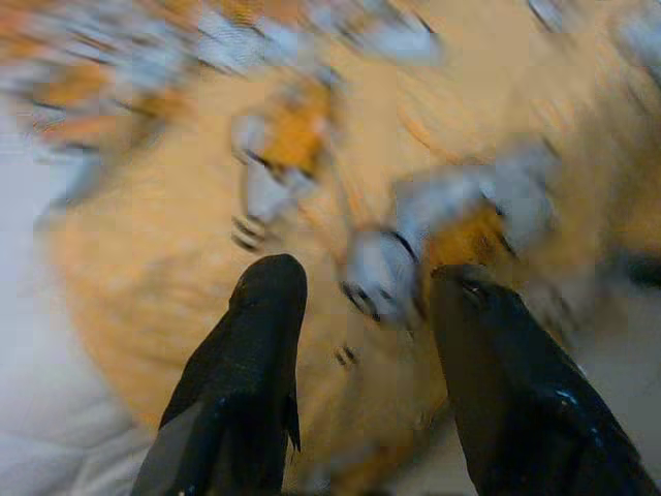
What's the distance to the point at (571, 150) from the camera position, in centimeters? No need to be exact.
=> 44 centimeters
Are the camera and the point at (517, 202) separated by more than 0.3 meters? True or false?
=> true
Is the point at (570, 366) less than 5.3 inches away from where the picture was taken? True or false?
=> true
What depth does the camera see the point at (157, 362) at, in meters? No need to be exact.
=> 0.32 meters
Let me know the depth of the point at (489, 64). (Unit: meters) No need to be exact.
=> 0.43 meters
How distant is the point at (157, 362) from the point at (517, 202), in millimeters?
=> 367 millimeters
